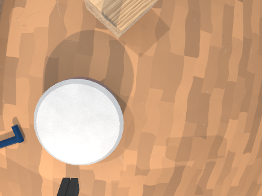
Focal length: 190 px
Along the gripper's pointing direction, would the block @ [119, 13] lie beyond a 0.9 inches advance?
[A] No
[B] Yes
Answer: B
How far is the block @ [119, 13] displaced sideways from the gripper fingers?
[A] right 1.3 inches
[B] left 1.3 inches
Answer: A
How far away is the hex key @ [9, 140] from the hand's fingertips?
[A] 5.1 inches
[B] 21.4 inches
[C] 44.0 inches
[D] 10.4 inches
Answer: A
